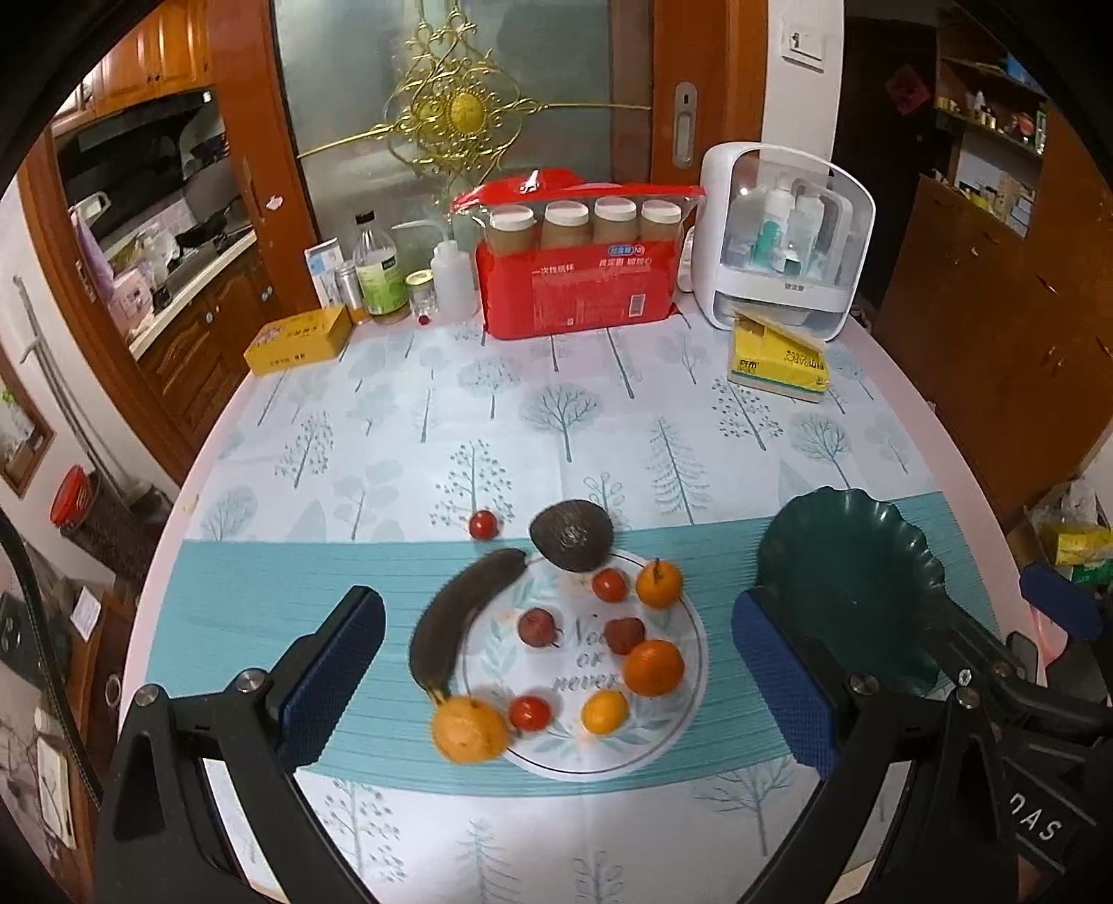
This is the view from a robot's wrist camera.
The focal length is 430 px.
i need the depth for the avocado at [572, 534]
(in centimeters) From the lens, the avocado at [572, 534] is about 33.2 centimeters away.
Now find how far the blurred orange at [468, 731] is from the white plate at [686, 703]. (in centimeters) Straight-line distance, the white plate at [686, 703] to the blurred orange at [468, 731]: 16.6 centimeters.
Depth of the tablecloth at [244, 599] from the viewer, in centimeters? The estimated depth of the tablecloth at [244, 599] from the camera is 34.5 centimeters.
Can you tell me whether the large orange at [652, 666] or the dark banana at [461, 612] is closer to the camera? Depth-wise, of the large orange at [652, 666] and the dark banana at [461, 612], the nearer is the large orange.
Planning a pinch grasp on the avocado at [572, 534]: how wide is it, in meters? The breadth of the avocado at [572, 534] is about 0.062 meters.
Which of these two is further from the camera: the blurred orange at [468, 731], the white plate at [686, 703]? Comparing the blurred orange at [468, 731] with the white plate at [686, 703], the object at greater depth is the white plate.
